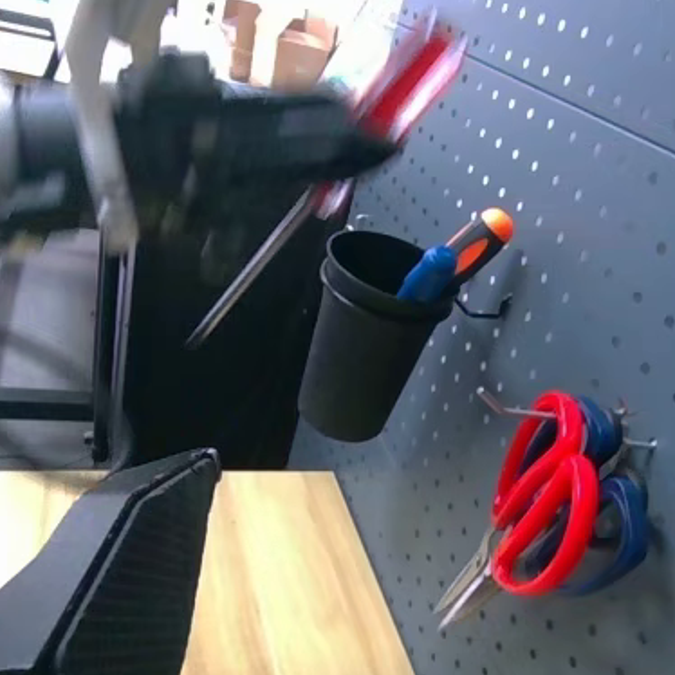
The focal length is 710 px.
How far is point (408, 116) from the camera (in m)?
0.279
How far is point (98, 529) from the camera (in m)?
0.074
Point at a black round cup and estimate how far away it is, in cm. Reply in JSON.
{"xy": [369, 340], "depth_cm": 41.8}
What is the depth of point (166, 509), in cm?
8.5
